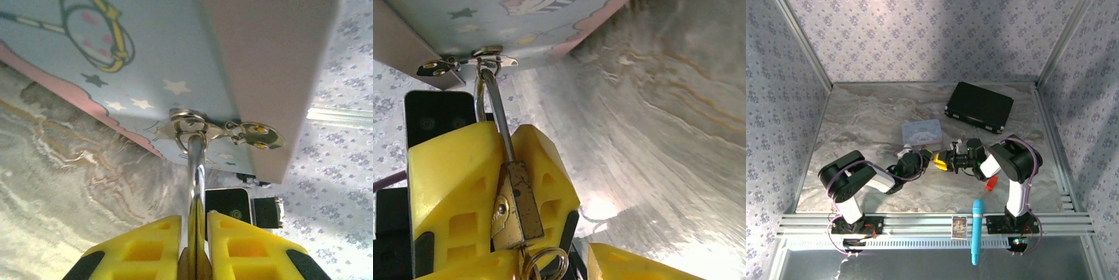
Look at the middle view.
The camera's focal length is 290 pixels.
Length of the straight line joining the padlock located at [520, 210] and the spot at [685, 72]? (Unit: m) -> 0.062m
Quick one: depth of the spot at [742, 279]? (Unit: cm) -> 8.3cm
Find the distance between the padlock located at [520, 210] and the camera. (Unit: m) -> 0.086m
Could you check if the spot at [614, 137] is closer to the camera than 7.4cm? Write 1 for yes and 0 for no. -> 0
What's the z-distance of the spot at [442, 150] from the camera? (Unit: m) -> 0.095m
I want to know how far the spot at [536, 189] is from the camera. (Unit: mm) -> 94mm
